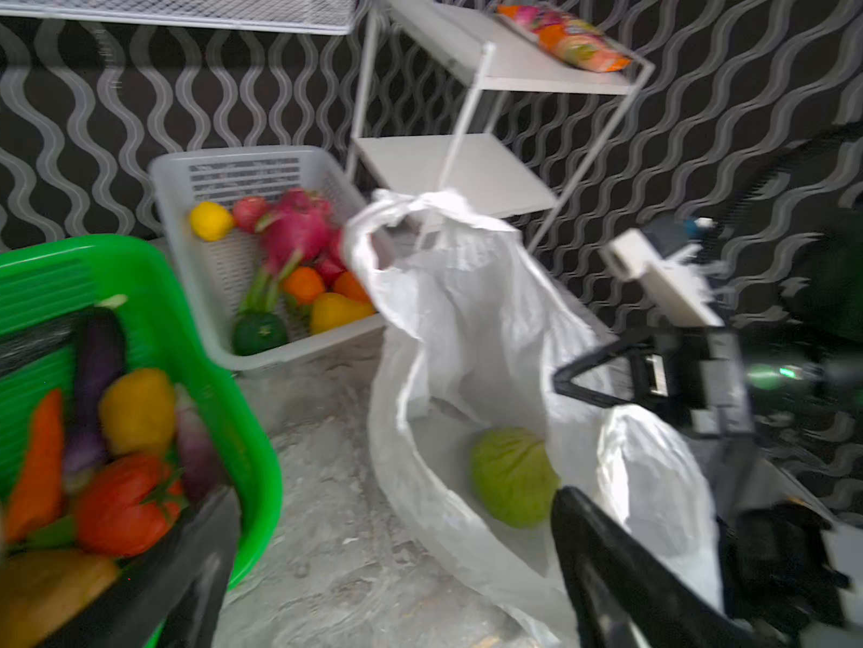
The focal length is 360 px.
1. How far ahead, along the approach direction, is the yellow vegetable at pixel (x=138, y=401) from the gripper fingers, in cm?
Roughly 21.1 cm
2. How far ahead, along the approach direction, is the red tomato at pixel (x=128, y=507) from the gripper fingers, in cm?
Roughly 13.3 cm
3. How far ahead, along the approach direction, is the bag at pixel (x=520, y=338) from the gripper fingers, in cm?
Roughly 21.4 cm
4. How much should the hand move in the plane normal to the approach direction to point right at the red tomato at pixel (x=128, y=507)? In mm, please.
Left by 215 mm / down by 181 mm
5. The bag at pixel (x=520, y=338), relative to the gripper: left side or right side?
Right
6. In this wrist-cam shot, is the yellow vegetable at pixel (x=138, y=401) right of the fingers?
No
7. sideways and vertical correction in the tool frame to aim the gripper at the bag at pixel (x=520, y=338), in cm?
Right by 11.4 cm / down by 8.4 cm
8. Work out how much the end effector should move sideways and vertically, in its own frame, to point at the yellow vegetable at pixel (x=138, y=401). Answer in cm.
Left by 24.3 cm / down by 14.5 cm
